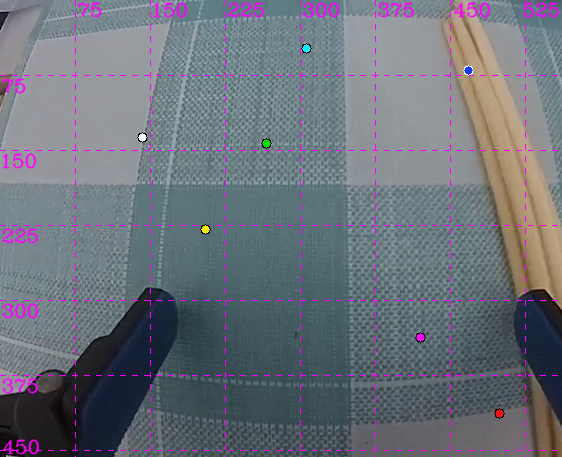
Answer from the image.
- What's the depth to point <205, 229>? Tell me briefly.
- From the viewpoint of this photo, point <205, 229> is 5.1in away.
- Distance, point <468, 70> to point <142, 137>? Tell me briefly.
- Going straight from point <468, 70> to point <142, 137> covers 4.8in.
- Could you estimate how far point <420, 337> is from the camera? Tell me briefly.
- Measured from the camera, point <420, 337> is 4.4in away.
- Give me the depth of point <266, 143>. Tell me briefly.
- The depth of point <266, 143> is 5.2in.
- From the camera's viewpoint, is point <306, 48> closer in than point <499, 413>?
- no
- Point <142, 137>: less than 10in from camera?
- yes
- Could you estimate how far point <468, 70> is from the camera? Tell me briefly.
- Along the camera's viewing axis, point <468, 70> is 5.1in out.
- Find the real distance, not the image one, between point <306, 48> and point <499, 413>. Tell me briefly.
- distance from point <306, 48> to point <499, 413> is roughly 5.6in
